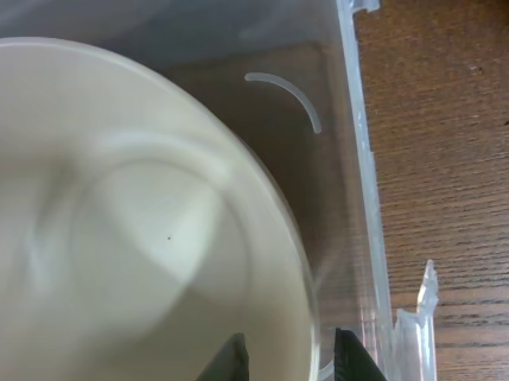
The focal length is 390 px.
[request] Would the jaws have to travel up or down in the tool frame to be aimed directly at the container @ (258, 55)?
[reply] Up.
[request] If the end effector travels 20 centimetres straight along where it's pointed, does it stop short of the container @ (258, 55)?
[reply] No.
